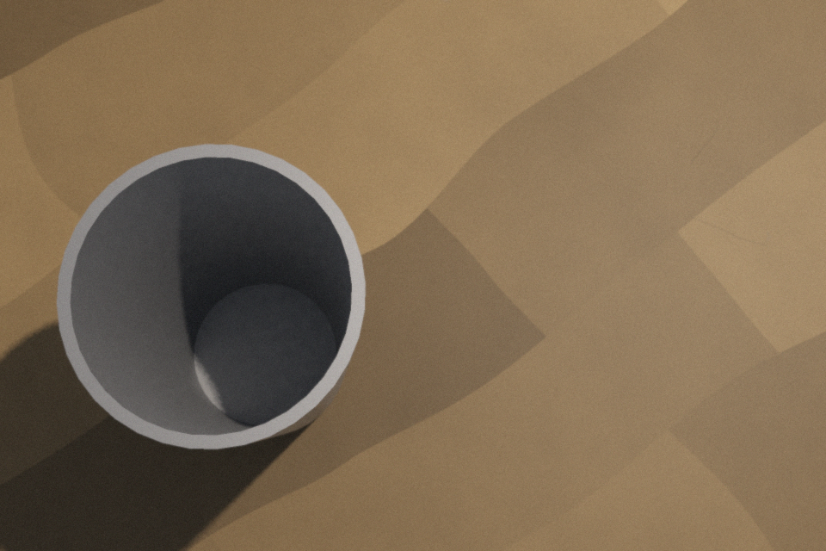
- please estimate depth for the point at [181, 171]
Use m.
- Estimated at 0.331 meters.
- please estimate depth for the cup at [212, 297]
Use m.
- Estimated at 0.421 meters.
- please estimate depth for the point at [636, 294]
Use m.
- Estimated at 0.431 meters.
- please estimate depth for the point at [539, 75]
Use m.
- Estimated at 0.444 meters.
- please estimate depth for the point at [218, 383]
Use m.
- Estimated at 0.424 meters.
